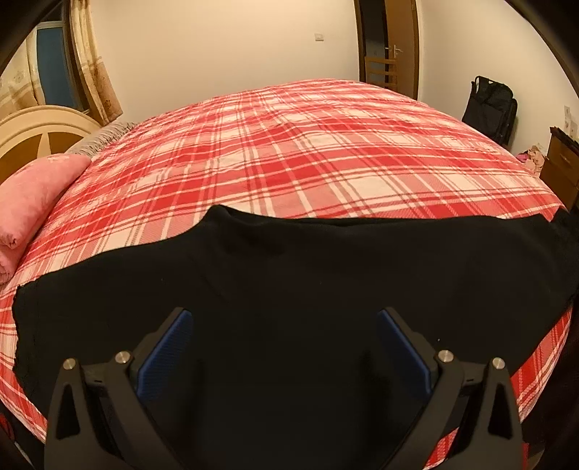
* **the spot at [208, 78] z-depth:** 53.8 inches.
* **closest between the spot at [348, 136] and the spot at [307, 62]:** The spot at [348, 136].
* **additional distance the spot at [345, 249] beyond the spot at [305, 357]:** 1.8 inches.
